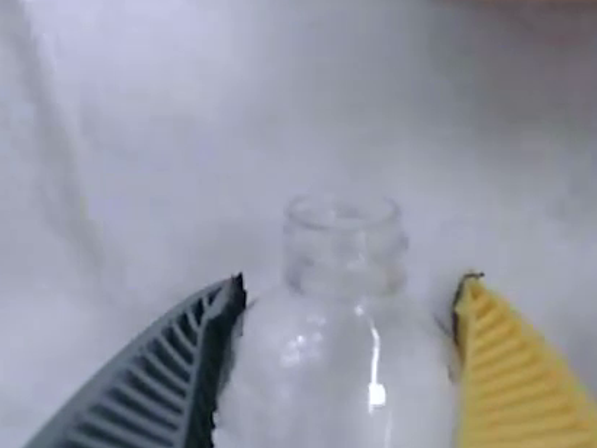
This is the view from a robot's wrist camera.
the spot at pixel (x=34, y=40) z-depth: 5.2 in
the spot at pixel (x=179, y=186) depth (from camera): 5.4 in
the spot at pixel (x=111, y=239) camera distance: 5.6 in
